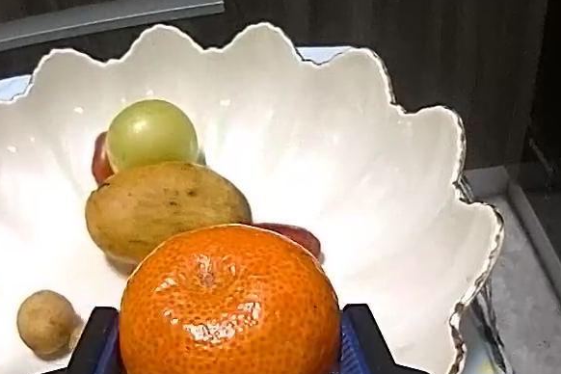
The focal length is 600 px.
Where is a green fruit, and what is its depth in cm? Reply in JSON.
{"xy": [147, 133], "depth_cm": 29.8}
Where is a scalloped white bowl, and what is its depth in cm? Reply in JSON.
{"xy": [318, 146], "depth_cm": 29.7}
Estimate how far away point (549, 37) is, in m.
0.67
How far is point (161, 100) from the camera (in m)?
0.31
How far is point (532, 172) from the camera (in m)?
0.79
